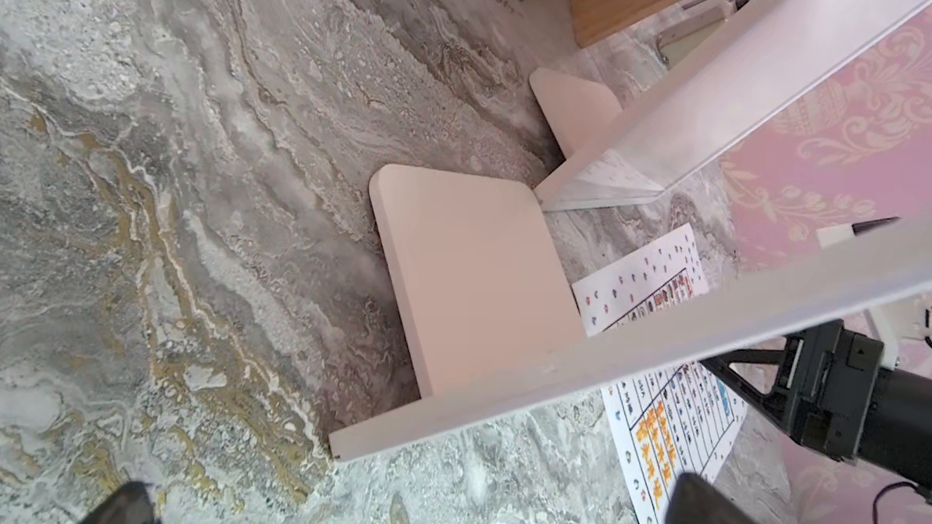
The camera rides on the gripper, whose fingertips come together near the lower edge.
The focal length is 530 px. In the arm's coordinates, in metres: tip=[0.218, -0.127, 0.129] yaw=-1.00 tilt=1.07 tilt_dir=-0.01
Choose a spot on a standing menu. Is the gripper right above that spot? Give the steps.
Standing menu: at (498, 392)
Where the gripper would land: (161, 461)
Error right in the picture ≈ 0.056 m
Error up in the picture ≈ 0.019 m
Picture right, in the arm's axes = (cos(yaw), sin(yaw)) = (cos(-1.00), sin(-1.00)) = (0.540, -0.841)
Picture up, in the arm's axes = (-sin(yaw), cos(yaw)) = (0.841, 0.540)
Move = error right * picture right + error up * picture up = 0.056 * (0.540, -0.841) + 0.019 * (0.841, 0.540) = (0.046, -0.037) m
New position = tip + move = (0.218, -0.127) + (0.046, -0.037) = (0.264, -0.164) m
Distance to move = sqrt(0.046^2 + (-0.037)^2) = 0.059 m
Lined up (within 0.02 m)? 0.059 >= 0.02, so no
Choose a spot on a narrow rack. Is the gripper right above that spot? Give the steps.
Narrow rack: at (467, 279)
Where the gripper would land: (161, 461)
Error right in the picture ≈ 0.142 m
Error up in the picture ≈ 0.077 m
Picture right, in the arm's axes = (cos(yaw), sin(yaw)) = (cos(-1.00), sin(-1.00)) = (0.540, -0.841)
Picture up, in the arm's axes = (-sin(yaw), cos(yaw)) = (0.841, 0.540)
Move = error right * picture right + error up * picture up = 0.142 * (0.540, -0.841) + 0.077 * (0.841, 0.540) = (0.141, -0.078) m
New position = tip + move = (0.218, -0.127) + (0.141, -0.078) = (0.359, -0.205) m
Distance to move = sqrt(0.141^2 + (-0.078)^2) = 0.161 m
Lined up (within 0.02 m)? 0.161 >= 0.02, so no
